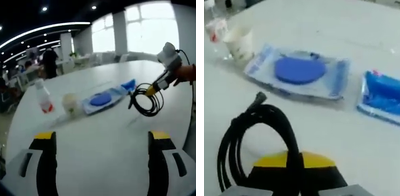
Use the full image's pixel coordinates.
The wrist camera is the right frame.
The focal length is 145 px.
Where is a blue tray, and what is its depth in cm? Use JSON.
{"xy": [299, 73], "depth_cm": 27.8}
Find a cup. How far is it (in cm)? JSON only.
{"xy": [239, 42], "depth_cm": 28.4}
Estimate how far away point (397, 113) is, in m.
0.203
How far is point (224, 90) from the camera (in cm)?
29.1
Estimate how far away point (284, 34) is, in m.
0.424
